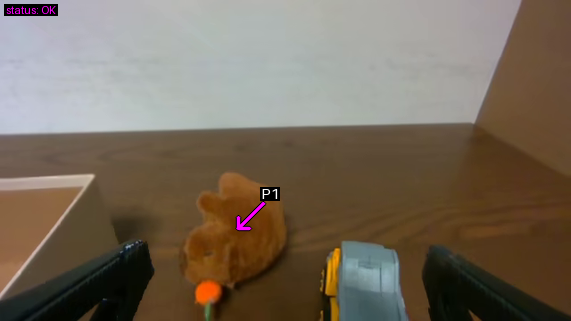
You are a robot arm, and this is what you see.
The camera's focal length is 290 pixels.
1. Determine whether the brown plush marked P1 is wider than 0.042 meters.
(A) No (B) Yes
B
